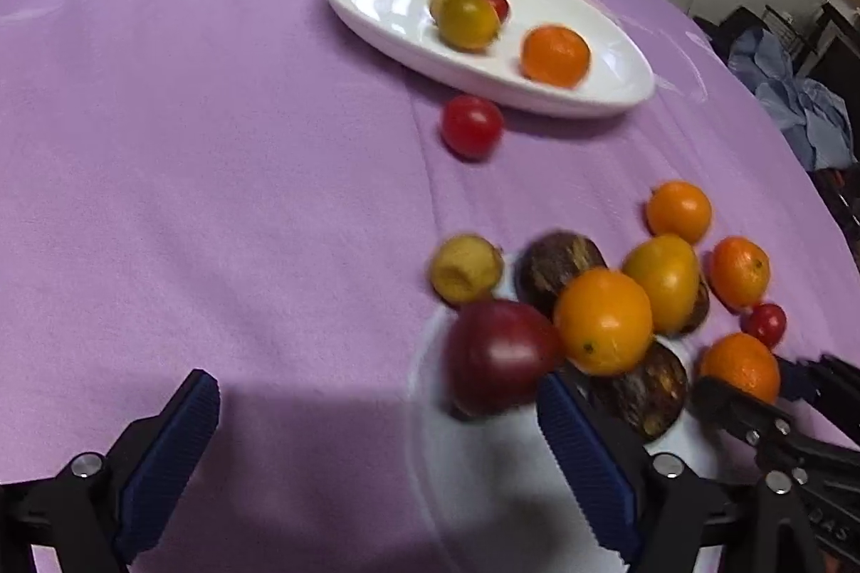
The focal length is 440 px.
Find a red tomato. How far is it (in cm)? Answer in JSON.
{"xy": [472, 123], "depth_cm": 19.1}
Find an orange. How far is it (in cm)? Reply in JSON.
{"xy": [602, 316], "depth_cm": 11.8}
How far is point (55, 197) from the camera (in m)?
0.15
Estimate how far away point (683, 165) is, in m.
0.25
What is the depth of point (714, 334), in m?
0.18
